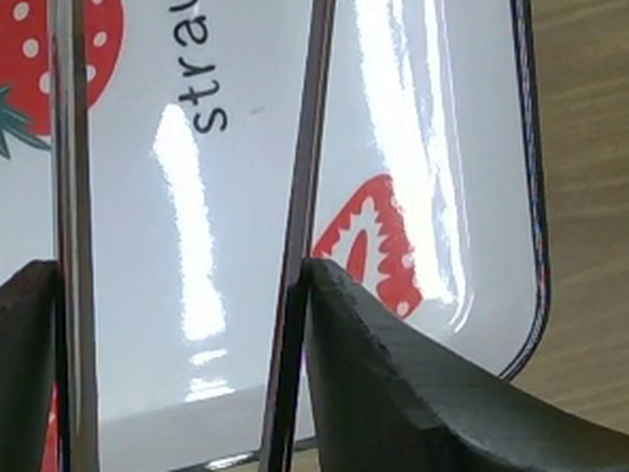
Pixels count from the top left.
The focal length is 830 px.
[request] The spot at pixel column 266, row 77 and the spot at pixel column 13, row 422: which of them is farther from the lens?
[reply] The spot at pixel column 266, row 77.
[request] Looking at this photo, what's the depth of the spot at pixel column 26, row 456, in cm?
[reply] The spot at pixel column 26, row 456 sits about 11.7 cm away.
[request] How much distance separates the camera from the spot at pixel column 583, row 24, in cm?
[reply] Maybe 28.8 cm.
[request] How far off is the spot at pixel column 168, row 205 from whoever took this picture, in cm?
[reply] About 27.8 cm from the camera.
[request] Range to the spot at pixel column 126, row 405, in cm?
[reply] Somewhere near 30.5 cm.
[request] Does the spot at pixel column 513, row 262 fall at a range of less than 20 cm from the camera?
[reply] No
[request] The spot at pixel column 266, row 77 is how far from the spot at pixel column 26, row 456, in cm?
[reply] Close to 17.5 cm.
